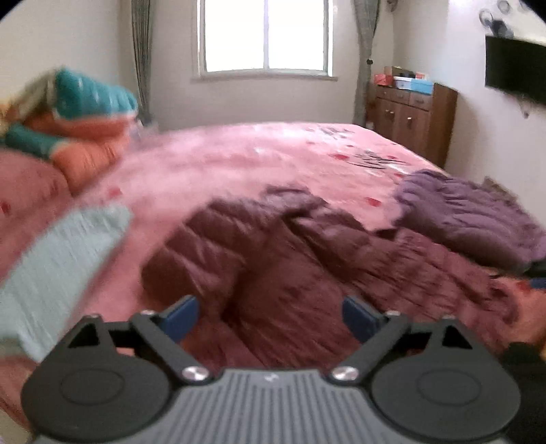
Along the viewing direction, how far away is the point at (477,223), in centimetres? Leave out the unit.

41.0

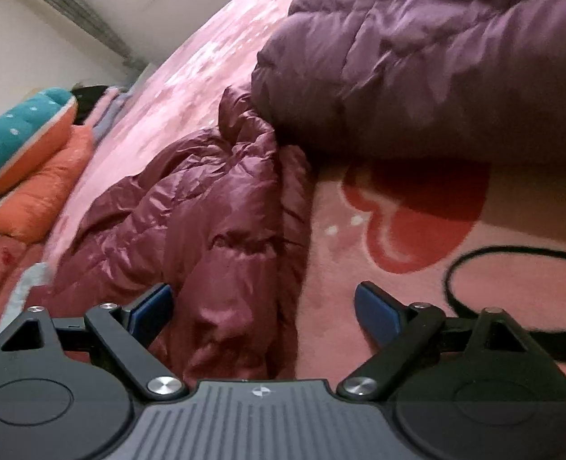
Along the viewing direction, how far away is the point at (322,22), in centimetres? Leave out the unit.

16.1

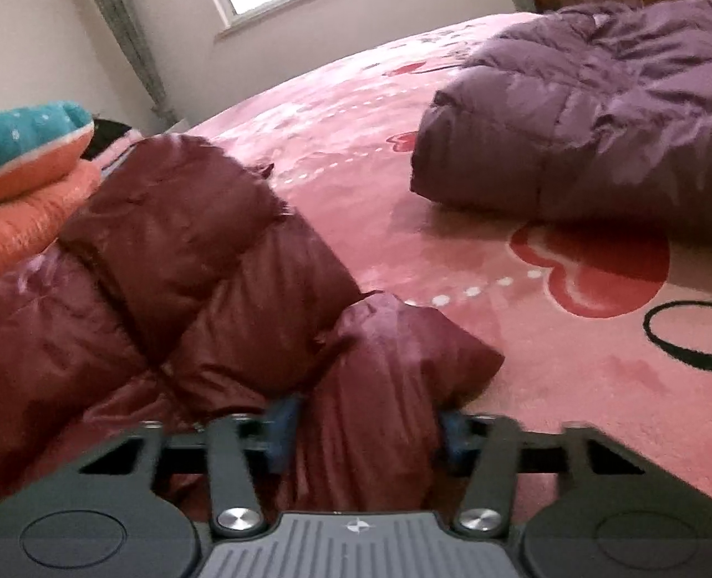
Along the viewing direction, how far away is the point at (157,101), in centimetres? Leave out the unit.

203.8

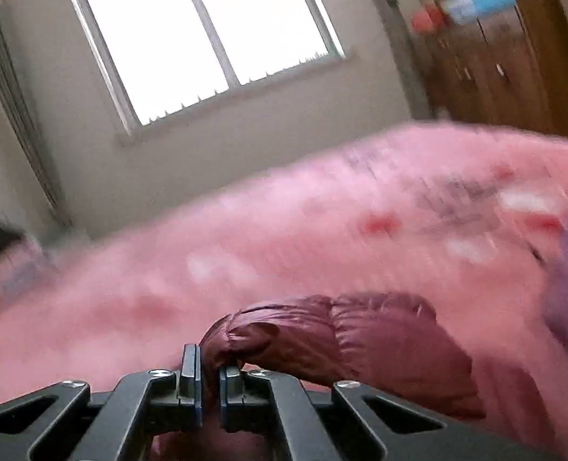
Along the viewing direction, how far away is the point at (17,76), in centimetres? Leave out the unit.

194.0

